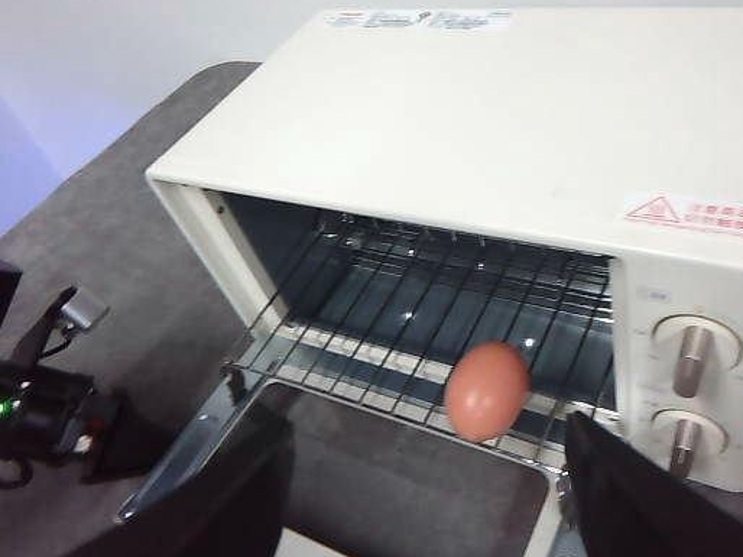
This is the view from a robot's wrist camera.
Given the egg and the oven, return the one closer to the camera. The oven
